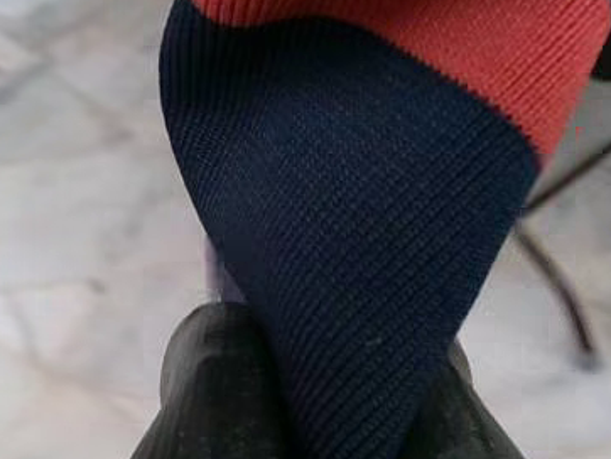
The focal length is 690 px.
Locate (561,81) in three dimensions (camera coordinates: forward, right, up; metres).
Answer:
(0.068, 0.024, 0.014)

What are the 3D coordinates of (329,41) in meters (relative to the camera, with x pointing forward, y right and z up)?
(0.072, 0.002, 0.019)

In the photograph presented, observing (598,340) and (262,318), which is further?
(598,340)

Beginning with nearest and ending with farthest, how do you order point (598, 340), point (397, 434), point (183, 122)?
point (397, 434)
point (183, 122)
point (598, 340)

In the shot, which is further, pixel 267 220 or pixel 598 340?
pixel 598 340

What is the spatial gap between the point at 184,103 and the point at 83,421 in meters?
0.883

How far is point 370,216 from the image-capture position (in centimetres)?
6.5

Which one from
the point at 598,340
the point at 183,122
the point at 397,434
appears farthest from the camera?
the point at 598,340

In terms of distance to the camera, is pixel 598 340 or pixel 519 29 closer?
pixel 519 29

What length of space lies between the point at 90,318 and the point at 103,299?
3.7cm

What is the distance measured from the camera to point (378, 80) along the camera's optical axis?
0.069 metres

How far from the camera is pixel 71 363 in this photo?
3.060 ft

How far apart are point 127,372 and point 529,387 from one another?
1.779 ft

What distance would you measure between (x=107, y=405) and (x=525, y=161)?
0.905 metres

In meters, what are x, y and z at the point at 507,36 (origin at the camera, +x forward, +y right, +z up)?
(0.066, 0.018, 0.017)

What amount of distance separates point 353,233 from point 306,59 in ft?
0.065

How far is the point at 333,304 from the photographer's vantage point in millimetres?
64

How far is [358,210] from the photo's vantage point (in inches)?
2.57

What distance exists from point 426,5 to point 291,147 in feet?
0.060

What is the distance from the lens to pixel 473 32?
0.067 meters

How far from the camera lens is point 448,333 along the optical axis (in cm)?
6.4

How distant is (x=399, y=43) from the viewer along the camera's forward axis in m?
0.069

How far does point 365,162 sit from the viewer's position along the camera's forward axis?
0.067 meters
